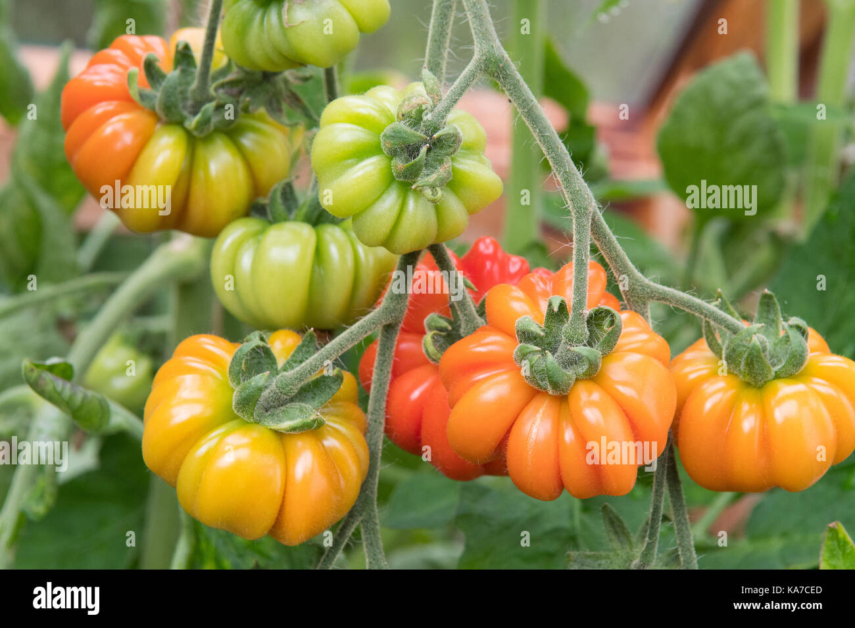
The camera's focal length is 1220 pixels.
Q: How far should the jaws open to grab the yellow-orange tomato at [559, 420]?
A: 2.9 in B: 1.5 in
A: A: 2.9 in
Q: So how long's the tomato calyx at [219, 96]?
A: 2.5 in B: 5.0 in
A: A: 2.5 in
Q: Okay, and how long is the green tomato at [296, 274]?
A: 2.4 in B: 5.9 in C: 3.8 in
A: A: 2.4 in
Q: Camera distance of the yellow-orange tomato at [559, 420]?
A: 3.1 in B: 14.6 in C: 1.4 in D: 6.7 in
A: B: 14.6 in
